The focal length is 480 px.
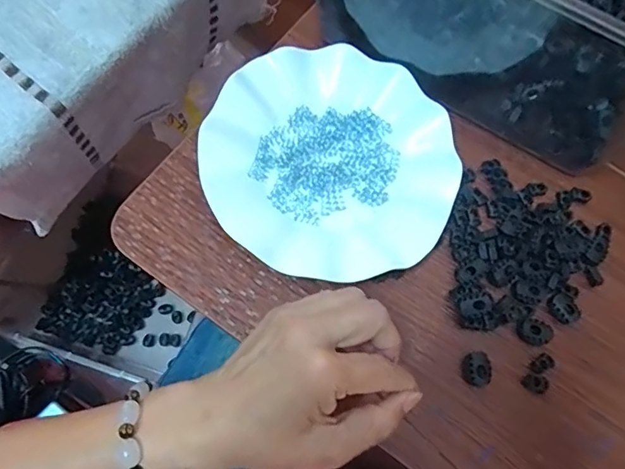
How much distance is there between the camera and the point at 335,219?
35.2 cm

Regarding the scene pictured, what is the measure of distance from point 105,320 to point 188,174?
0.53m

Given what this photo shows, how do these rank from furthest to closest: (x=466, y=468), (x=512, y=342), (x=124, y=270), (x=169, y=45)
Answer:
(x=124, y=270)
(x=169, y=45)
(x=512, y=342)
(x=466, y=468)

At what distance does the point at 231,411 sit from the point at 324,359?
5.5cm

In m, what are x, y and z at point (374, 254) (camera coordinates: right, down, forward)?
(0.043, 0.014, 0.335)

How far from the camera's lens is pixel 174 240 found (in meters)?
0.34

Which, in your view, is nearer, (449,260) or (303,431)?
(303,431)

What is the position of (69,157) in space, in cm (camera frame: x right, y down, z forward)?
(-22.8, -7.2, 45.1)

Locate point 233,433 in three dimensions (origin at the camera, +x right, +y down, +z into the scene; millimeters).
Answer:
(-40, 101, 244)

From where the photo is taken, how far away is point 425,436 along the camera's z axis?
312mm

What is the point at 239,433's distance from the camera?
243mm

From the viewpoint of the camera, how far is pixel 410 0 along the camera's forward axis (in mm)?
350

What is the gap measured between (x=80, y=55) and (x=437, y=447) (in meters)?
0.41

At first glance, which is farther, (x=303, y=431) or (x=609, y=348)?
(x=609, y=348)

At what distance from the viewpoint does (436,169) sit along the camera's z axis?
1.172 ft

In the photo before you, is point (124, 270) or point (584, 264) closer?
point (584, 264)

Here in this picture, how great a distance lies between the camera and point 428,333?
0.34 meters

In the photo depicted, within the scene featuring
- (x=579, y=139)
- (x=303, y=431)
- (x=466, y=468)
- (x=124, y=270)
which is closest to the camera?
(x=303, y=431)

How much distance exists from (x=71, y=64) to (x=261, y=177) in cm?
19.8

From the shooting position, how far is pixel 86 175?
50.4cm

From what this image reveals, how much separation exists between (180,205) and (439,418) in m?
0.23

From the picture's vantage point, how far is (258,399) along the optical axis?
9.41 inches

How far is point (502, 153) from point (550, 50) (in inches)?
3.57
